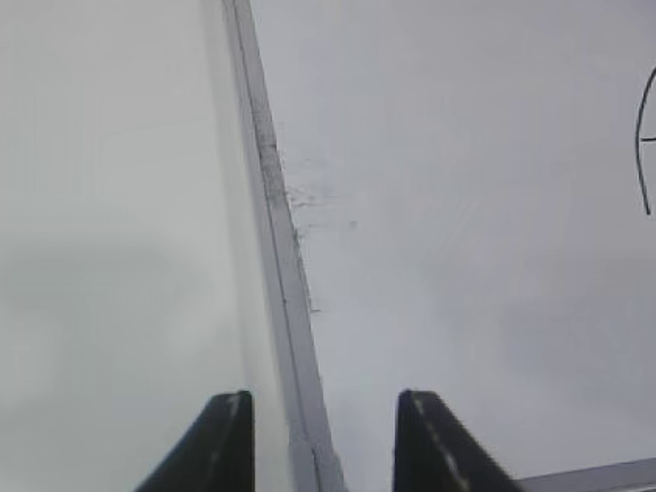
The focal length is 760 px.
Looking at this photo, what's the depth of pixel x=478, y=5 (centimetres)? Tell me briefly. About 53.1 cm from the camera.
Pixel x=496, y=224 is it farther from camera than pixel x=638, y=402? yes
Depth check: is pixel x=27, y=402 in front of pixel x=229, y=249 from the camera's point of view? yes
Give me the depth of pixel x=513, y=238. [centimetres] Tell me briefly. 40.4 cm or so.
Depth of pixel x=342, y=477 from the viewer (centimetres)? Tell me briefly. Approximately 32.7 cm.
